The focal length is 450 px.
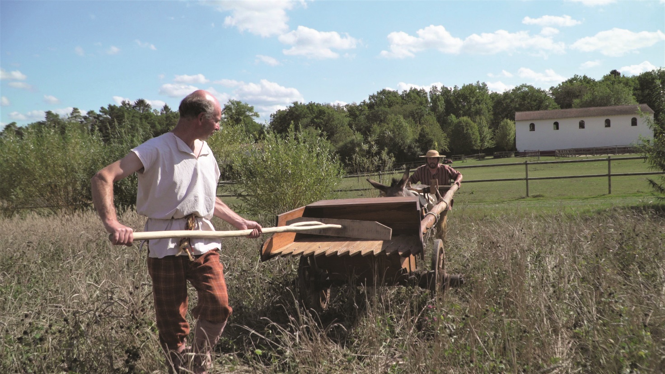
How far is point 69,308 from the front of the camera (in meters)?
3.64

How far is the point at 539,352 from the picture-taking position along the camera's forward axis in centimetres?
294

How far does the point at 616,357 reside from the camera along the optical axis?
274 centimetres

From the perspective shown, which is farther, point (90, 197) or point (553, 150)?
point (553, 150)

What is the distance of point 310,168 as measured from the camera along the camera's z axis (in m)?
9.30

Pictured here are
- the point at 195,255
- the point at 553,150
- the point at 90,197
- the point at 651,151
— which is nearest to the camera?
the point at 195,255

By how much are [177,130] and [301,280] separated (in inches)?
71.6

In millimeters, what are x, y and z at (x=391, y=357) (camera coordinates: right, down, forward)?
(422, 1235, 3266)

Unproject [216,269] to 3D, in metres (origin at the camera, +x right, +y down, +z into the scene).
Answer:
(-0.77, 0.55, 3.00)

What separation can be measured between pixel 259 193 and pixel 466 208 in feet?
17.8

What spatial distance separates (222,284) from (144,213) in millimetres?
678

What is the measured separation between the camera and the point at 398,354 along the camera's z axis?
326 cm

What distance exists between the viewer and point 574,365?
2.82 meters

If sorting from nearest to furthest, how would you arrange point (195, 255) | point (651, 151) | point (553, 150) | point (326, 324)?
point (195, 255), point (326, 324), point (651, 151), point (553, 150)

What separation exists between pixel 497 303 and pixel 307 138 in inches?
260

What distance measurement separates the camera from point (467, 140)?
66938mm

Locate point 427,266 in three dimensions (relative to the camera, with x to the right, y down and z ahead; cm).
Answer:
(115, 96, 545)

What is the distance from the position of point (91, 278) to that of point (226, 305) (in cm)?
312

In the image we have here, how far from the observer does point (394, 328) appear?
376cm

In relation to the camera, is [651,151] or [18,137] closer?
[651,151]

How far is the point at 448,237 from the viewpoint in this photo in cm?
714

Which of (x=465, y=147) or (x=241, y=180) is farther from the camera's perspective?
(x=465, y=147)

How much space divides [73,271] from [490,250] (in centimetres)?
469
